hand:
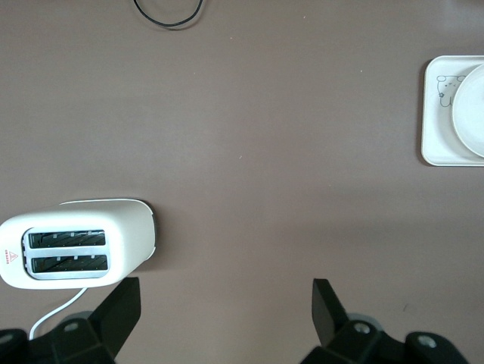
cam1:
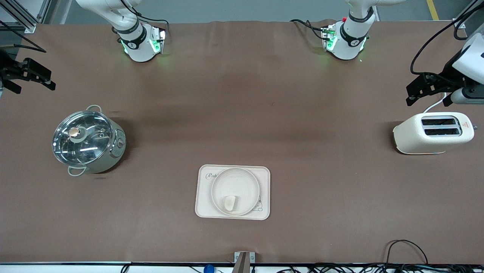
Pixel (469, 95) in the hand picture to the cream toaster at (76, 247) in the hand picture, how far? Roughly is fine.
roughly 81 centimeters
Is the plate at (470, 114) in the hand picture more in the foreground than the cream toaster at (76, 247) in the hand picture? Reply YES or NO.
NO
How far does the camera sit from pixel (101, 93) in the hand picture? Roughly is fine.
roughly 62 centimeters
